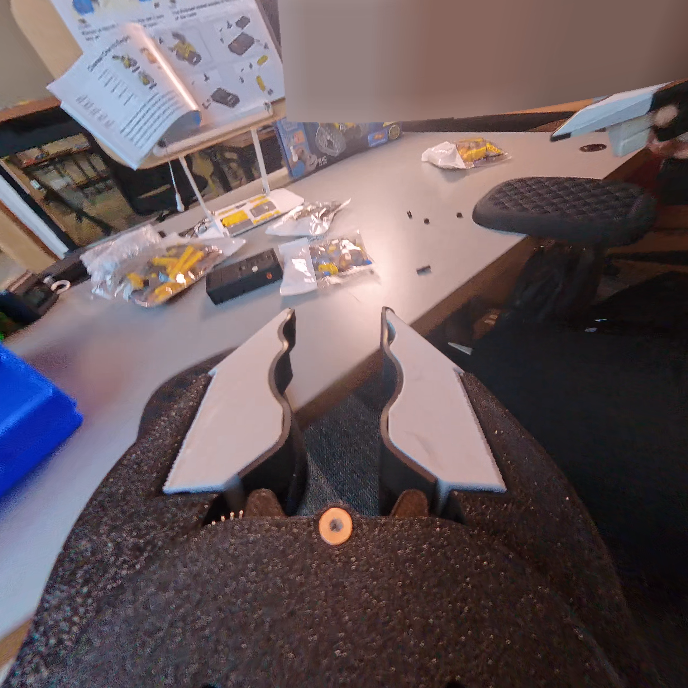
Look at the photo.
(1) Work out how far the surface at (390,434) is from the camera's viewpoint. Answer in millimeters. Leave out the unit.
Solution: 74
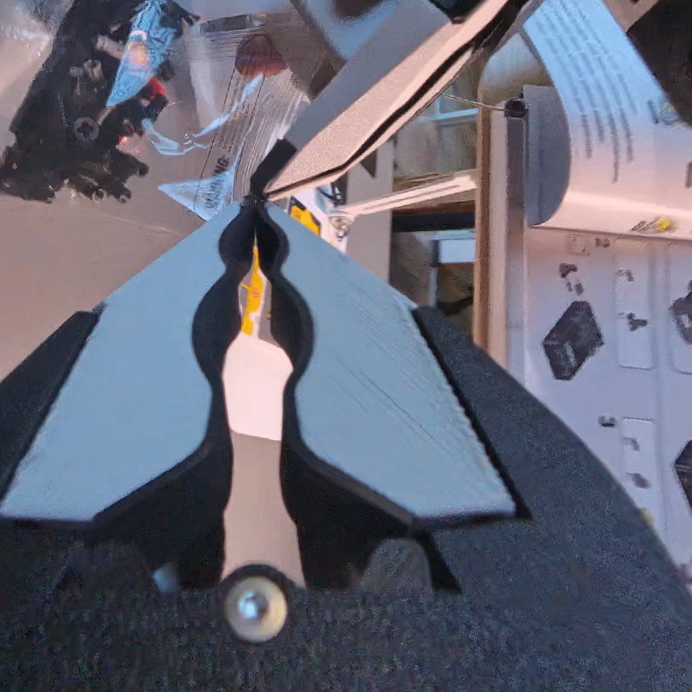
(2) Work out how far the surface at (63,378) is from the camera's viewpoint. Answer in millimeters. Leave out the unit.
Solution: 78
